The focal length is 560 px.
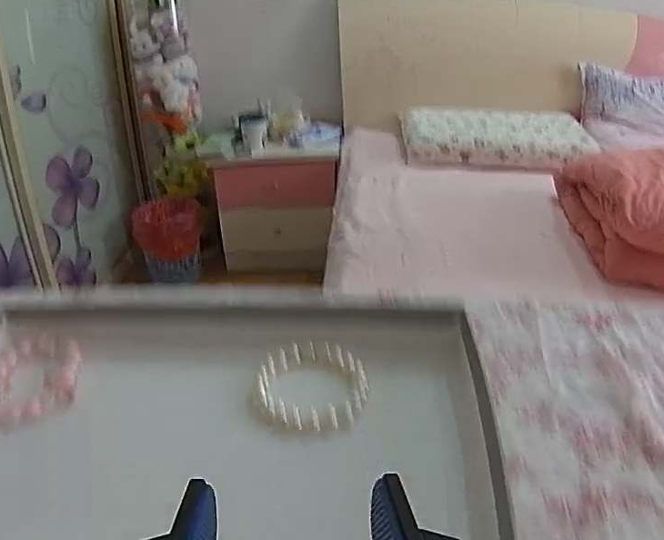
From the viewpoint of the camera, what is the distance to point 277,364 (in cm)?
33.3

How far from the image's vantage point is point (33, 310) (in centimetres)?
36.4

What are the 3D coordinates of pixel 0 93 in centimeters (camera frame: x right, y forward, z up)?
(-91.9, 134.2, 53.7)

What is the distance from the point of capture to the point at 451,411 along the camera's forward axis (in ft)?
0.968

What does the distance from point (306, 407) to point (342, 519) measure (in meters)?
0.080

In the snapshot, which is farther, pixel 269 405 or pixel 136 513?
pixel 269 405

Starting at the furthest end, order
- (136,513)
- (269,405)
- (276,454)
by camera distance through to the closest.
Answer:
(269,405), (276,454), (136,513)

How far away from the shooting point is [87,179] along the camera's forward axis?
6.199 feet

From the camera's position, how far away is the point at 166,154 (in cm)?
208.7

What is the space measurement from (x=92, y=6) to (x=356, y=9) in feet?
3.256

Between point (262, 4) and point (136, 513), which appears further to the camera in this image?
point (262, 4)

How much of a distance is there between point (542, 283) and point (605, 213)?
25.5 centimetres

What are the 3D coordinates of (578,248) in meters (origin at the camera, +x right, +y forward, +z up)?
(0.573, 1.226, 0.065)

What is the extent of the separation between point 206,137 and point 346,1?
2.492 feet

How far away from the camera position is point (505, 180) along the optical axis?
1616 mm

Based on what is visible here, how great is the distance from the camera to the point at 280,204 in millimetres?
2003

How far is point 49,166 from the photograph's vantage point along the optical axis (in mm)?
1627

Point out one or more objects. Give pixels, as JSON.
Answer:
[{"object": "white pearl bracelet", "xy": [312, 390]}, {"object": "pink bead bracelet", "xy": [30, 382]}]
